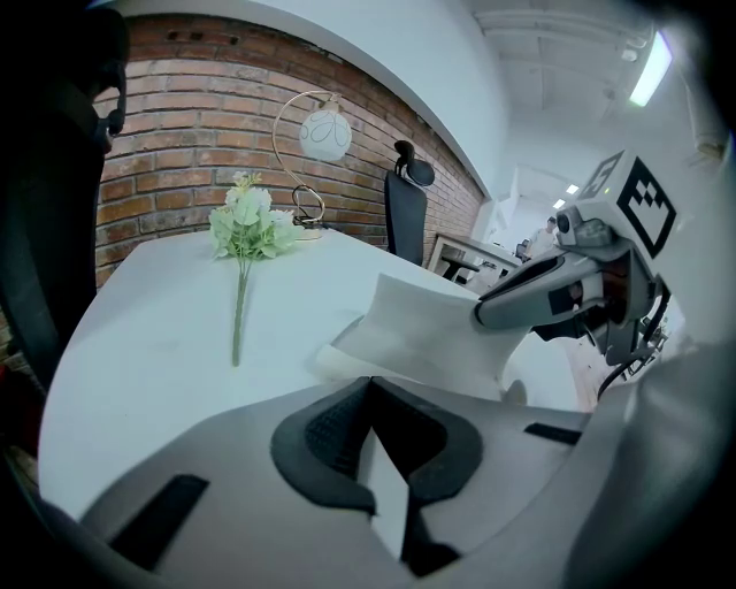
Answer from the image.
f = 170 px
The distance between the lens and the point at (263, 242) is 25.2 centimeters.
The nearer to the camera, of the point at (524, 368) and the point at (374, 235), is the point at (524, 368).
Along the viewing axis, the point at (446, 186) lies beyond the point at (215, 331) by 113.1 centimeters.
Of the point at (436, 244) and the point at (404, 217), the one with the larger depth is the point at (436, 244).
